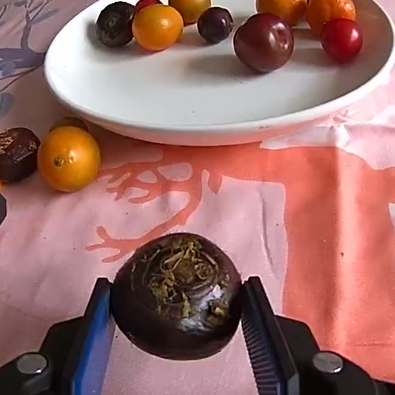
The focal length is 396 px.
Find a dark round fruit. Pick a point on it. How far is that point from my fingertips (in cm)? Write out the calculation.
Where the fingertips would meet: at (184, 297), depth ≈ 12.9 cm
Dark round fruit: at (177, 297), depth ≈ 10.6 cm
Forward = object depth - fingertip depth = 10.6 - 12.9 = -2.3 cm
Right of the fingertips ≈ -0.2 cm
Down from the fingertips ≈ -0.7 cm
Distance = √(forward² + right² + down²) = √((-2.3)² + (-0.2)² + (-0.7)²) = 2.4 cm
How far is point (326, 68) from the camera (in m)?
0.25
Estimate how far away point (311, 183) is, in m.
0.19
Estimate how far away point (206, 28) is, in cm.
27.8
